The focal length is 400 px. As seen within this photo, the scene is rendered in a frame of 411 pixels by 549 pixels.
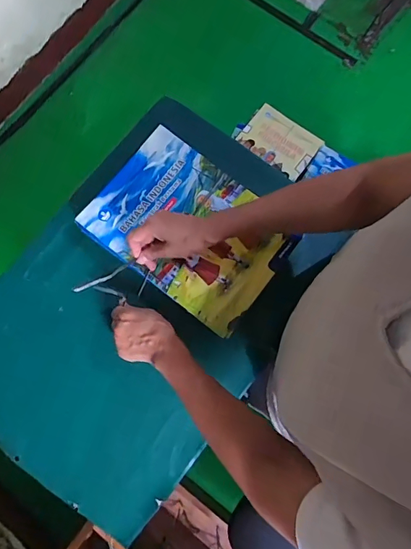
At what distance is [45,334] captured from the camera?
0.668m

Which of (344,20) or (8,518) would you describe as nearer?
(8,518)

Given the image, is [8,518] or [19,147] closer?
[8,518]

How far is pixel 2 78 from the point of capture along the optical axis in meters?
1.343

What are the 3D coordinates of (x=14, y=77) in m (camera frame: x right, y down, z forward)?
(-0.661, -0.681, 1.397)

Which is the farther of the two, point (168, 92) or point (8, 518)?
point (168, 92)

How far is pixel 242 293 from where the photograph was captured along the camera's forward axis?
604 millimetres

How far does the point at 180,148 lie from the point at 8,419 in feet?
1.644

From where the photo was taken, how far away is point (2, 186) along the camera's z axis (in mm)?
1595

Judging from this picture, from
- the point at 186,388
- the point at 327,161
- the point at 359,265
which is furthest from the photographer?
the point at 327,161

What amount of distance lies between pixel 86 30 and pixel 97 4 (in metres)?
0.094

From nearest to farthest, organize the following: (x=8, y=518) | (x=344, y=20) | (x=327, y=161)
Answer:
(x=327, y=161), (x=8, y=518), (x=344, y=20)

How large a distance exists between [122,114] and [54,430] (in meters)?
1.431

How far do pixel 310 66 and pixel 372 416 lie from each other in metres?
1.594

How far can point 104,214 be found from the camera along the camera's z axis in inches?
24.85

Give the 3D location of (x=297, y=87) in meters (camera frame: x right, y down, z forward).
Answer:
(0.369, -0.753, 1.622)

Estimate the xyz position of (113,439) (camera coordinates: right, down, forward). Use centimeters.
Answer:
(-14.7, 26.4, 64.4)

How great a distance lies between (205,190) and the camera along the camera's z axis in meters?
0.638

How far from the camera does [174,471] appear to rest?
2.058 ft

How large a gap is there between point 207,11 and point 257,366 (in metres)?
1.493

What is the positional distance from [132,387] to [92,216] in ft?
0.956

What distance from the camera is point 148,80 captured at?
66.66 inches

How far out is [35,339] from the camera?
662mm
